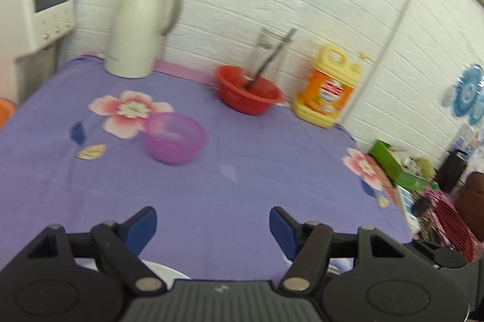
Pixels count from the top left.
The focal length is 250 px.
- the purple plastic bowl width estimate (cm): 10.0
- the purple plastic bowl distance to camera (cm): 43.8
